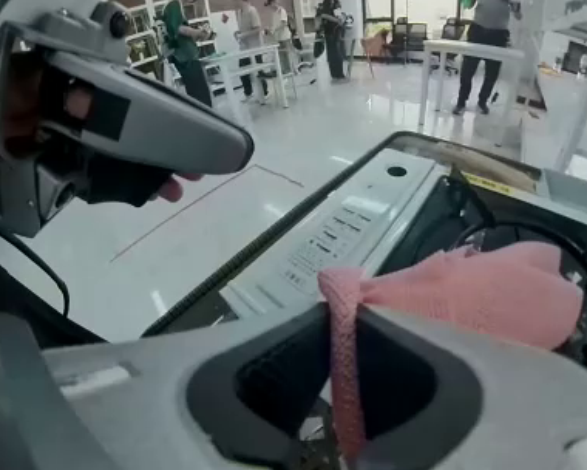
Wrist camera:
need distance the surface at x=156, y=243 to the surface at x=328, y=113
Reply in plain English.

Around 2102 mm, point to point.

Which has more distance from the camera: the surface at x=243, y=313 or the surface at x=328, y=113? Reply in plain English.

The surface at x=328, y=113 is the farther one.

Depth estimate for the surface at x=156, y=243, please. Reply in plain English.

1446 mm, roughly.

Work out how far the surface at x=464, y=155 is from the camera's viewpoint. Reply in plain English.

Maybe 266 mm.

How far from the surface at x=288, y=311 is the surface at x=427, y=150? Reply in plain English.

Around 453 mm, point to point.

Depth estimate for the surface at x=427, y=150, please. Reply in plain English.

Close to 401 mm.

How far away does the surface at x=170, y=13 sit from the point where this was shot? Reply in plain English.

Maybe 1496 mm.

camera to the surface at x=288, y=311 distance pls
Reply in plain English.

About 101 mm.

